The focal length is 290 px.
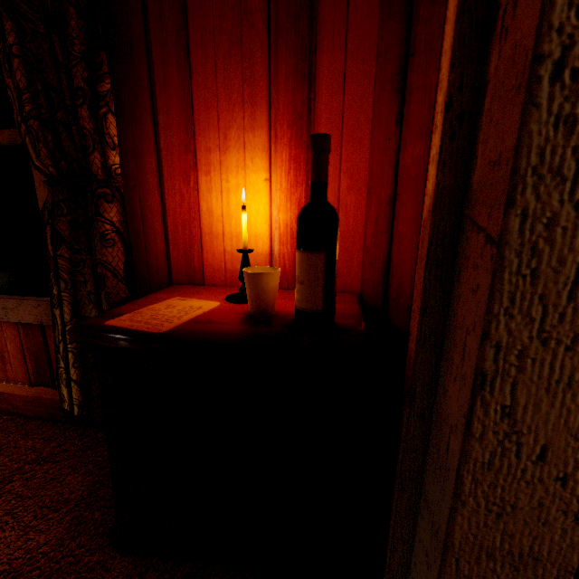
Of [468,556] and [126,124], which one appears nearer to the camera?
[468,556]

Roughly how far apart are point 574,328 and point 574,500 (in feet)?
1.03

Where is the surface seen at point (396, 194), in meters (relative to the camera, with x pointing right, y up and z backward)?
(0.39, 0.34, -1.04)

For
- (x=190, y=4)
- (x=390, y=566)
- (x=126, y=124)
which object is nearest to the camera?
(x=390, y=566)

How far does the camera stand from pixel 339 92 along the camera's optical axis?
1.00 meters

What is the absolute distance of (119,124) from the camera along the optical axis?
1.15 m

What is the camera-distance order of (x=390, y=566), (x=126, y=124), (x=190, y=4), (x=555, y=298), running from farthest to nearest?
1. (x=126, y=124)
2. (x=190, y=4)
3. (x=390, y=566)
4. (x=555, y=298)

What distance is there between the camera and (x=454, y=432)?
0.53m

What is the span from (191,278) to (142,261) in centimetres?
24

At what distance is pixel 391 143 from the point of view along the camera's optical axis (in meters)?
1.01

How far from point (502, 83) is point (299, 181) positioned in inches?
28.5

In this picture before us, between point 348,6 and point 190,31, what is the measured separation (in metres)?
0.55

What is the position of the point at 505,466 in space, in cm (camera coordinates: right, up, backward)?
(37, -30, -50)

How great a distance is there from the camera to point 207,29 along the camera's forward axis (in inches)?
40.2

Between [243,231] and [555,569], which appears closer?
[555,569]

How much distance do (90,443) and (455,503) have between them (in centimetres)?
164

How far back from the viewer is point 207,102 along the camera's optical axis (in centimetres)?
108

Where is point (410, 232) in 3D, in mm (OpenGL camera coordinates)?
(445, 212, -1066)

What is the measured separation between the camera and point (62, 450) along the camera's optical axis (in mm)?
1408

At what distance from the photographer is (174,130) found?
3.68ft

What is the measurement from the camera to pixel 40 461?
1345mm

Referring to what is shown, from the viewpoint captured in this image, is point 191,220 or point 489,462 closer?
point 489,462

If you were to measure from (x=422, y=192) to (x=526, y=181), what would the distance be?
68 centimetres
